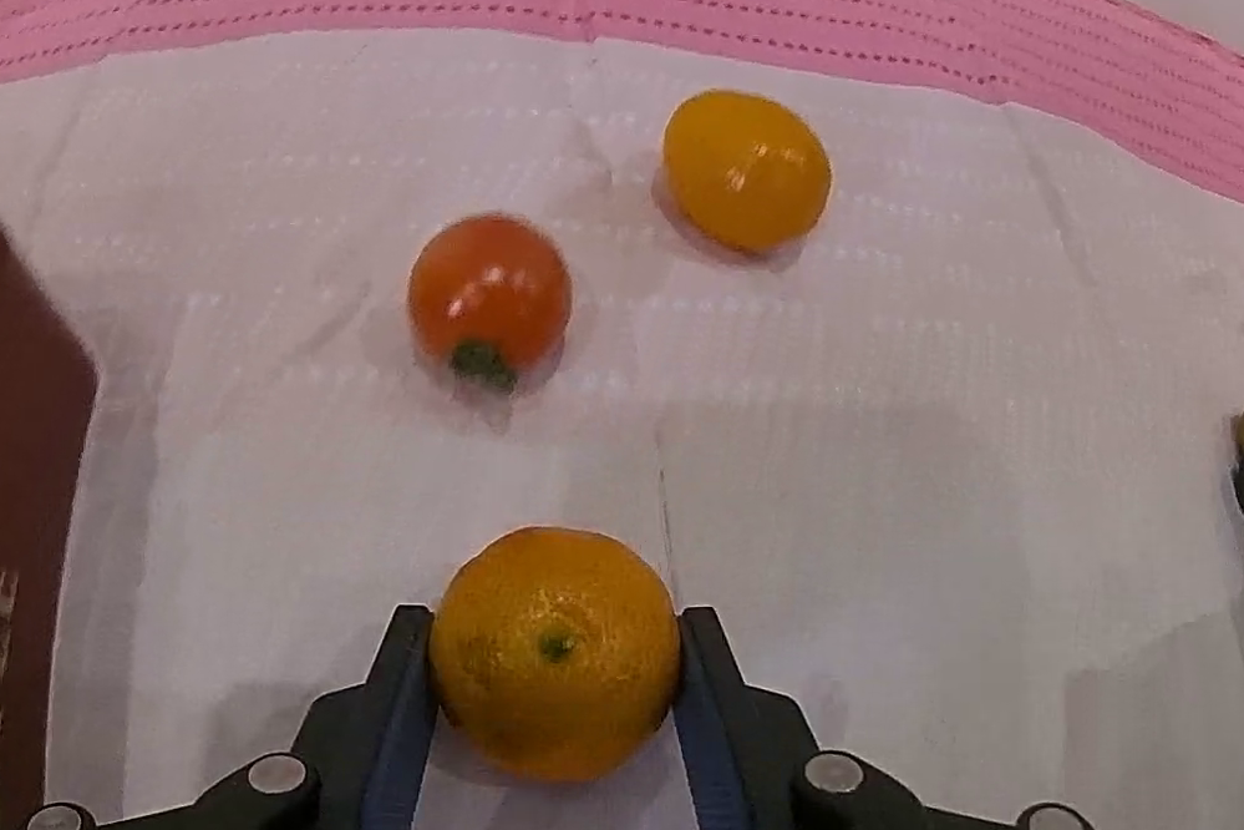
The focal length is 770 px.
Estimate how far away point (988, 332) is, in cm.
16.8
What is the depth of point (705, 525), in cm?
13.9
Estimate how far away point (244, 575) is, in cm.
12.7
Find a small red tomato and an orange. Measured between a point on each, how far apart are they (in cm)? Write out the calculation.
Small red tomato: pixel (488, 284), depth ≈ 13.1 cm
Orange: pixel (551, 633), depth ≈ 9.8 cm
Offset across the image ≈ 5.3 cm
Depth offset = 13.1 − 9.8 = 3.3 cm
Straight-line distance = √(offset across the image² + depth offset²) = √(5.3² + 3.3²) = 6.2 cm
